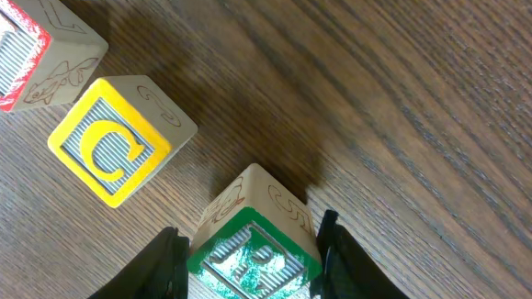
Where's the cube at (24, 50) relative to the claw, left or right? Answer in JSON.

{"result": "left"}

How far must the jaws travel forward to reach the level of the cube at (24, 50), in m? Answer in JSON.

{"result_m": 0.014}

